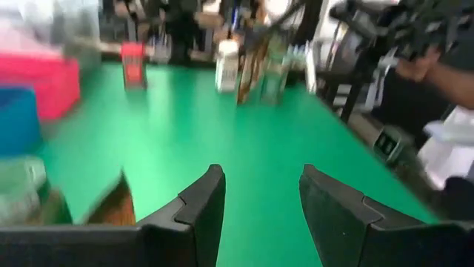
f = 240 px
quick check: the blue bin located at (20, 136) left or right of the tool tip

left

How deep is the blue bin located at (20, 136) relative to the fingertips, in the gripper's pointing direction?

18.5cm

